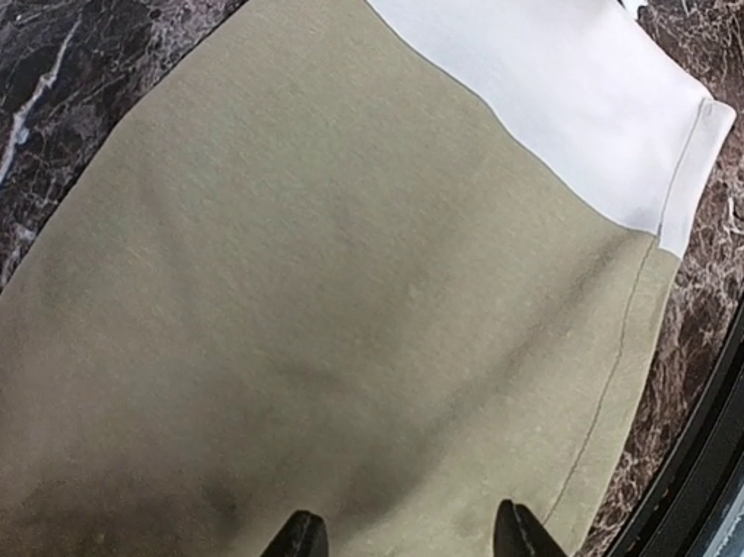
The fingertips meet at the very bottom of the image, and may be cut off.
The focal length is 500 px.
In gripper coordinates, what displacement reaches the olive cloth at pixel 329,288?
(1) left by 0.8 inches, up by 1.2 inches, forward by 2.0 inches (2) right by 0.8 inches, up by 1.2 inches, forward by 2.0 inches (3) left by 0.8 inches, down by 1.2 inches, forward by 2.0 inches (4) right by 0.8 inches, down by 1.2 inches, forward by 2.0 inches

1

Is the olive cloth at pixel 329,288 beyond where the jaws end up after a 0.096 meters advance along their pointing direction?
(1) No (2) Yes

1

